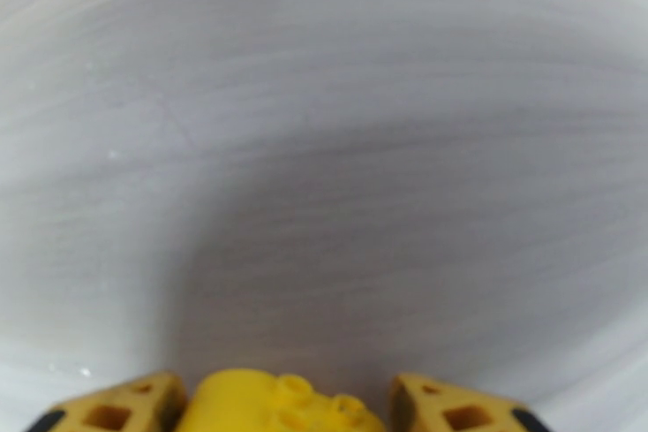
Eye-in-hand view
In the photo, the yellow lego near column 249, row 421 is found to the left of the gripper.
